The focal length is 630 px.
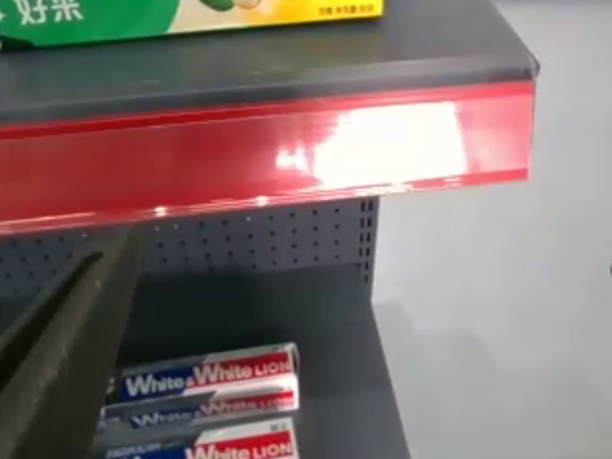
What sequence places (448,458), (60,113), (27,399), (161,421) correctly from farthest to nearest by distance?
(448,458) → (161,421) → (60,113) → (27,399)

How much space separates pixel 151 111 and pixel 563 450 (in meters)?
1.15

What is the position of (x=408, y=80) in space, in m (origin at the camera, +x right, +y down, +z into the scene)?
(0.041, -0.058, 0.249)

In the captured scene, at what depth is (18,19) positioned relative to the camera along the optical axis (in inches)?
10.42

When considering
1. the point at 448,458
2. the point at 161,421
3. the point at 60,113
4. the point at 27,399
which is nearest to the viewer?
the point at 27,399

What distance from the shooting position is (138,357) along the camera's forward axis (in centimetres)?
61.7

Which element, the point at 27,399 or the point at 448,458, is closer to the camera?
the point at 27,399

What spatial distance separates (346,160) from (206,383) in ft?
1.24

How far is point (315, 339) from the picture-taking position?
0.62 m

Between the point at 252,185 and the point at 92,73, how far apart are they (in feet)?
0.25

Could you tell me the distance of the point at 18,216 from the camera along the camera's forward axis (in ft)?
0.81

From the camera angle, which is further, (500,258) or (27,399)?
(500,258)

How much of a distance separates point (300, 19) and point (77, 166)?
0.12 metres

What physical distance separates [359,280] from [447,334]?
729 millimetres

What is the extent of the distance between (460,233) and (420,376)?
0.42 metres

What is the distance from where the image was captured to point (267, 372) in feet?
1.88

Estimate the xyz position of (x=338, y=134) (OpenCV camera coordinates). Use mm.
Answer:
(13, -38, 251)

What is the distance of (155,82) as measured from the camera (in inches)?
9.74

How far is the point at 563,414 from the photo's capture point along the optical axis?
46.97 inches

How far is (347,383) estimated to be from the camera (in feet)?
1.93

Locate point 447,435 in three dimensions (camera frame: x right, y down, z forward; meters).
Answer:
(0.271, 0.397, 1.170)

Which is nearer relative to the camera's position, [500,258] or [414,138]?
[414,138]

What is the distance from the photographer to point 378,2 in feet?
0.93
